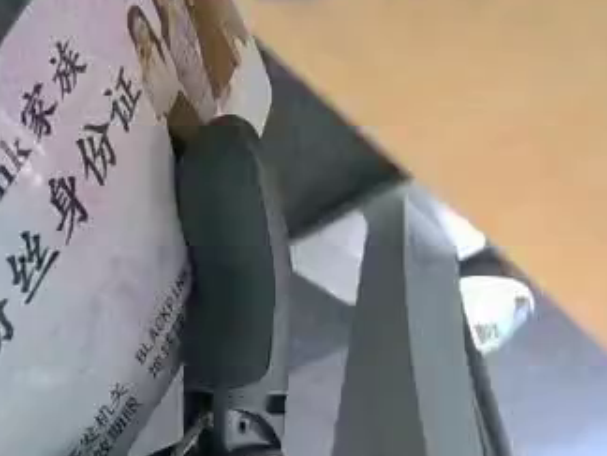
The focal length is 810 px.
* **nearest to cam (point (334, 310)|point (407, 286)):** point (407, 286)
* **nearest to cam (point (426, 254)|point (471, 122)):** point (471, 122)
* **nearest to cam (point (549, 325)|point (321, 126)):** point (321, 126)
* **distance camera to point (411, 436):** 1.24 m
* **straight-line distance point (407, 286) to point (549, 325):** 0.75 m
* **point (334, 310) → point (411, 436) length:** 0.55 m
